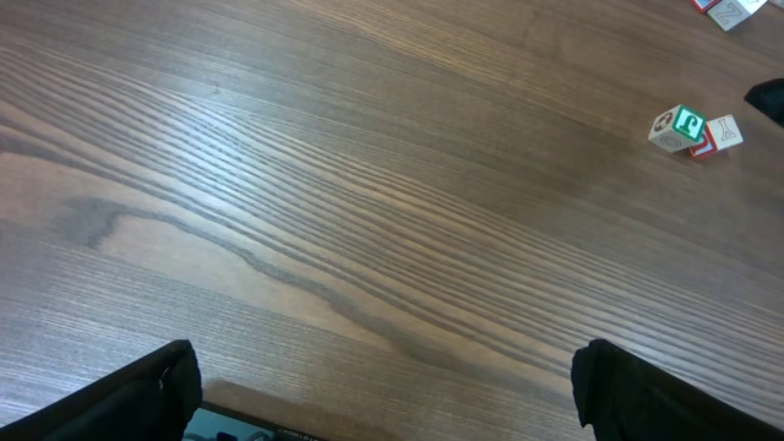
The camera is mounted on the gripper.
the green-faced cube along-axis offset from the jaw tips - 12.0 in
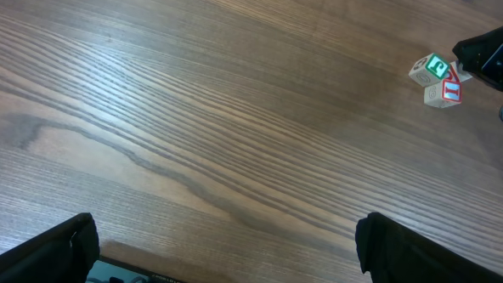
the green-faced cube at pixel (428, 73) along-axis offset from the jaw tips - 11.7 in
